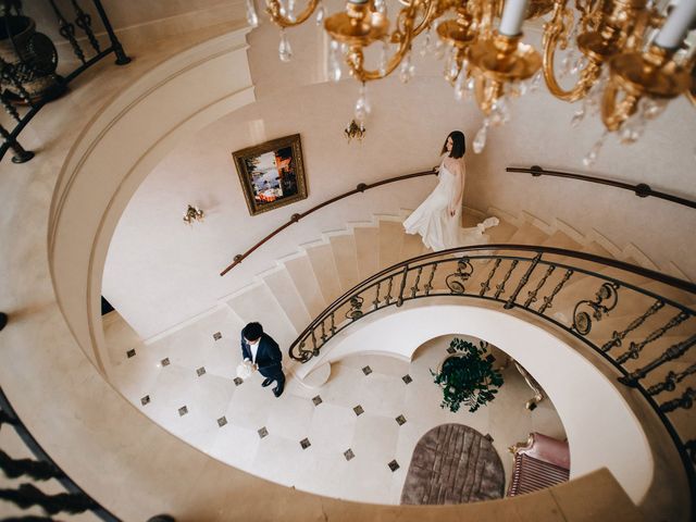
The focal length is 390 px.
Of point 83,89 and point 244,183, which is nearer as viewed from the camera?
point 83,89

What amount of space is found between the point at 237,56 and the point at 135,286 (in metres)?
4.19

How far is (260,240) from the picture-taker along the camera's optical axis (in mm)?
6938

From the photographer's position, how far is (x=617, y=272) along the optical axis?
4770mm

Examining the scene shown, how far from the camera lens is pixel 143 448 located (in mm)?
1805

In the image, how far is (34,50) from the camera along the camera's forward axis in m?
2.60

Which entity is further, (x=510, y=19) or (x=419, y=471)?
(x=419, y=471)

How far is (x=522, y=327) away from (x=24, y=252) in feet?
14.1

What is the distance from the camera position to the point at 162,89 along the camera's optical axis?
3.30m

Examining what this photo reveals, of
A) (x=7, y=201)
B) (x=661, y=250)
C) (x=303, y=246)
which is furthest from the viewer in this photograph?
(x=303, y=246)

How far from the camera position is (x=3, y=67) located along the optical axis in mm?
2391

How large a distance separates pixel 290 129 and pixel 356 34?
15.4ft

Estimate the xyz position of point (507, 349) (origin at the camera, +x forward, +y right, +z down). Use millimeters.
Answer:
(4738, 1950, 1085)

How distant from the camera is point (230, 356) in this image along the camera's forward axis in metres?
6.90

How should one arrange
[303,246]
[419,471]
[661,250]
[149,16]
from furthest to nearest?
[303,246]
[419,471]
[661,250]
[149,16]

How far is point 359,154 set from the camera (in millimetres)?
6699

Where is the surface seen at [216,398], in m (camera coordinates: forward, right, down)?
(6.49, -2.20, 2.31)

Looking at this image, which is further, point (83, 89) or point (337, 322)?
point (337, 322)

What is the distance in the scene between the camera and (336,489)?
5668mm

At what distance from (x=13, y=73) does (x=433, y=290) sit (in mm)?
4585

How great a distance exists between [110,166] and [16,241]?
101 centimetres

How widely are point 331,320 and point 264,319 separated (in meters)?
1.48

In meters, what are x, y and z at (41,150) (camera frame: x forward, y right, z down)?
(2.59, -2.04, -0.74)
